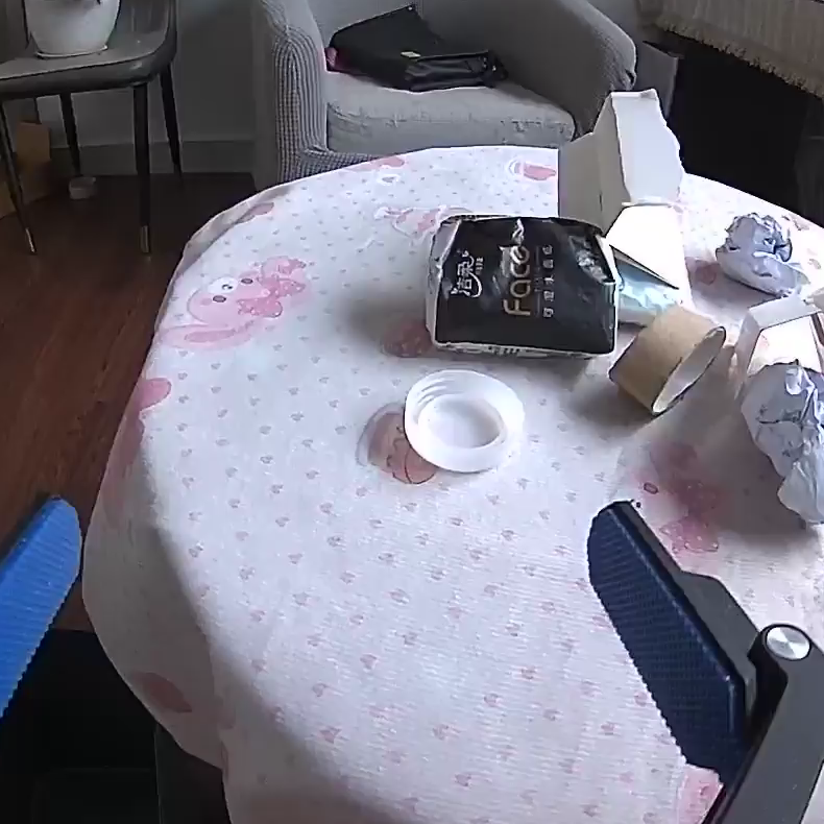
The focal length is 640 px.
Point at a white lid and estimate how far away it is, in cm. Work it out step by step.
Position in the image: (462, 421)
Edges: (403, 418), (524, 426)
Apparent size = sqrt((524 - 403)^2 + (426 - 418)^2) = 121 px
Physical size: about 4.1 cm
Distance from the camera = focal length * physical size / apparent size = 640 * 4.1 / 121 = 21.7 cm
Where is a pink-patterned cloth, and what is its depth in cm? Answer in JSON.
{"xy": [387, 675], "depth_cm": 14.2}
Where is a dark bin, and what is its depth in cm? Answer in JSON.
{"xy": [85, 779], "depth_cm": 48.6}
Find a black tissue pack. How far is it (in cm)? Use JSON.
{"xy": [517, 286], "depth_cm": 23.9}
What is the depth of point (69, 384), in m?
1.021
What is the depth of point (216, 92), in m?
1.645
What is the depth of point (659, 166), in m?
0.237
